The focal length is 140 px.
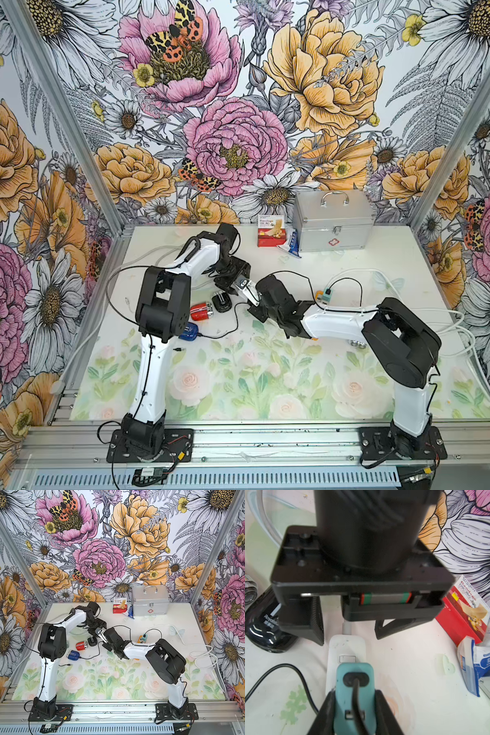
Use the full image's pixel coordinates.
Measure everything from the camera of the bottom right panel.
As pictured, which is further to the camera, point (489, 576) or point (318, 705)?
point (489, 576)

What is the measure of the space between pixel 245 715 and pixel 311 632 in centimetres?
10.2

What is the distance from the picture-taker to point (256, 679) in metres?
0.121

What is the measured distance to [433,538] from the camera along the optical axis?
15.01 inches

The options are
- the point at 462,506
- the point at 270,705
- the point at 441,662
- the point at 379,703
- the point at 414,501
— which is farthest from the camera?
the point at 462,506

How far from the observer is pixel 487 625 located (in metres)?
0.306

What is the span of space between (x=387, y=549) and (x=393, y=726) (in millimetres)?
75

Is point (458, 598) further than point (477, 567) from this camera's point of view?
No

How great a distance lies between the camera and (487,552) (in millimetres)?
333

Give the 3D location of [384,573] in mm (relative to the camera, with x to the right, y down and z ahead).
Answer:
(8, -19, 74)

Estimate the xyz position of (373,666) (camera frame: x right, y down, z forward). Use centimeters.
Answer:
(0.8, 7.0, 19.0)

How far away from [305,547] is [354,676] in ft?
0.259

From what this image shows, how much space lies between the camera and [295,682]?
0.135 metres

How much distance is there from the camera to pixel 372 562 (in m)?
0.067

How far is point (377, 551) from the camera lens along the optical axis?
6.3 cm

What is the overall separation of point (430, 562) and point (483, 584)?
356mm

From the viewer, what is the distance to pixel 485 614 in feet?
1.065
